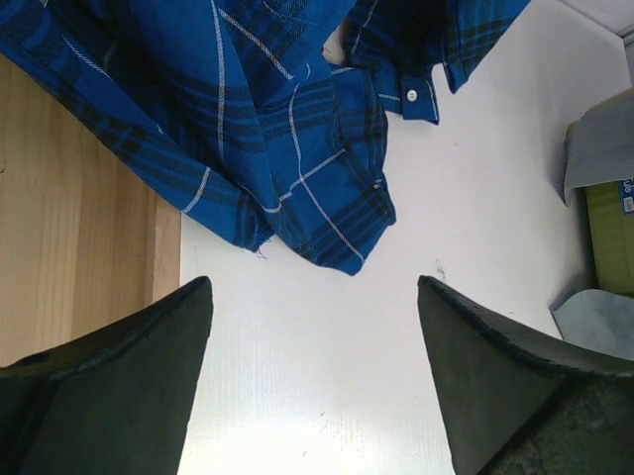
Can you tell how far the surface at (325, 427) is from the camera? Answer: 31.9 centimeters
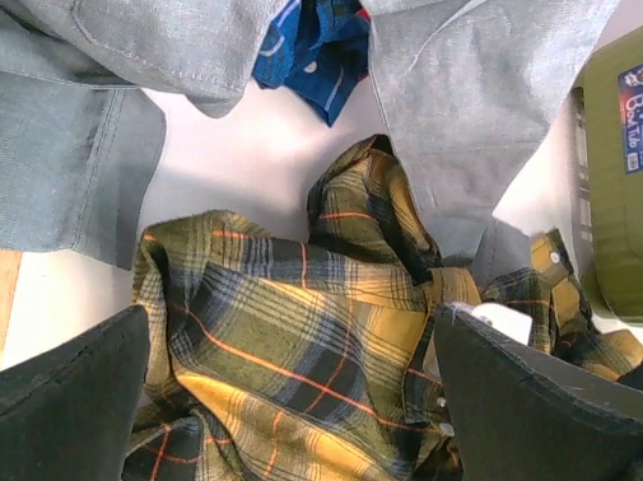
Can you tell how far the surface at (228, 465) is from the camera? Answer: 28.3 centimeters
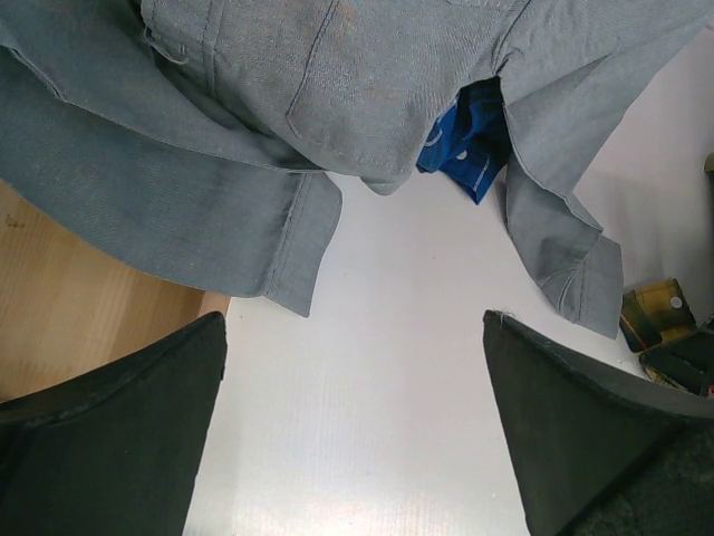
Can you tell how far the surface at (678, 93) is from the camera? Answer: 59.7 centimeters
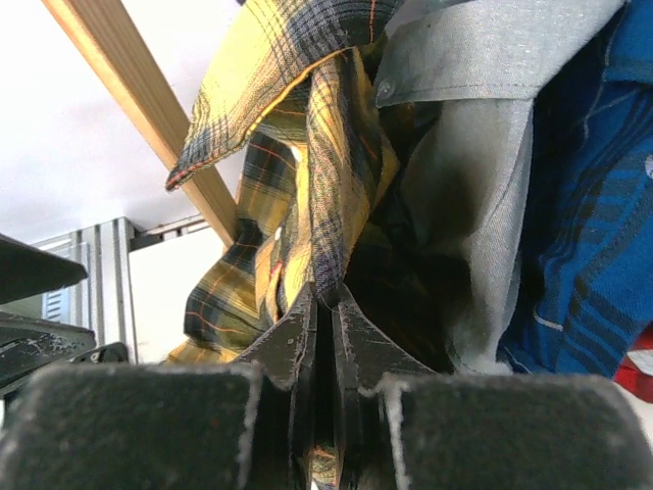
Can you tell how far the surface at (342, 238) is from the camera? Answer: 12.9 centimeters
